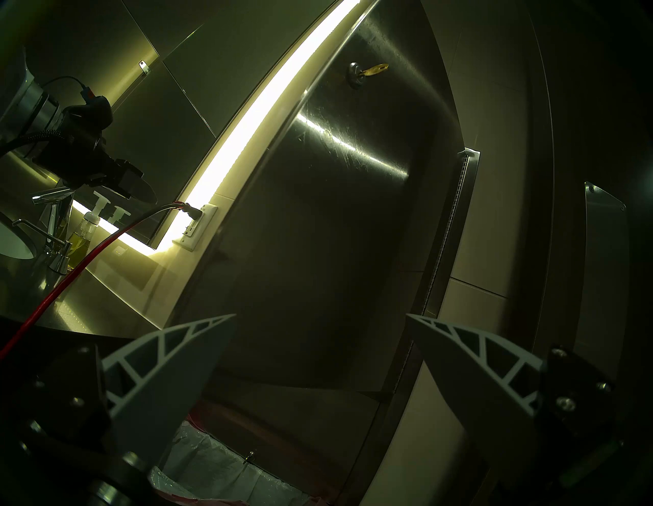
Measure how much further back the point at (289, 79) is relative to the point at (99, 271). Use m.
0.127 meters

How far back from the lens is the point at (409, 396)? Use m.
0.387 meters

is the point at (279, 72) further away than 1 meter from cam
Write 1 for yes and 0 for no.
0

please estimate depth for the point at (437, 303)
Use m.
0.429 meters

I want to know how far the point at (114, 169) is from the camera. Use m.
0.250 meters

how far the point at (99, 271) from the point at (132, 60)
Use m.
0.889 meters

Could you estimate how far the point at (132, 60) is from the camera? Use m.
0.805 meters

